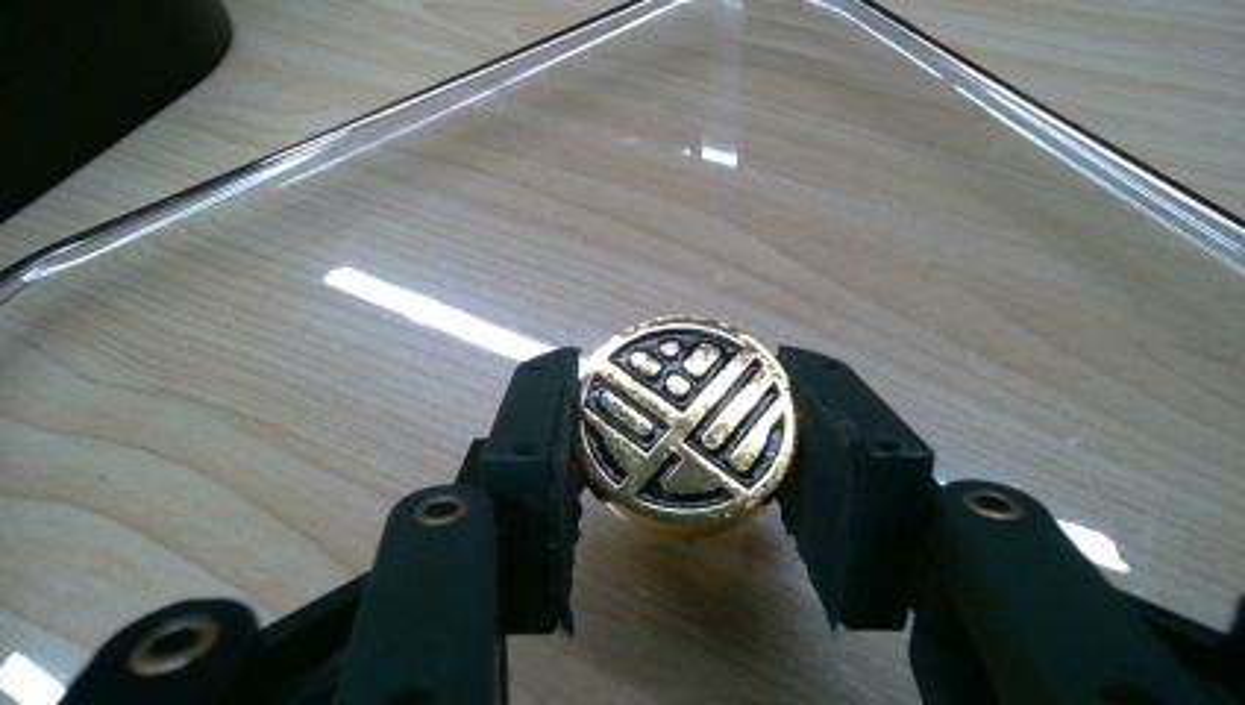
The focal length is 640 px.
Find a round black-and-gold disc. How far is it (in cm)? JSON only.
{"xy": [685, 445], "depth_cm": 8.5}
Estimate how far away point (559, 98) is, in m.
0.19
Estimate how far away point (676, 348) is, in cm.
9.2
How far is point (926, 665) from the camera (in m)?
0.07
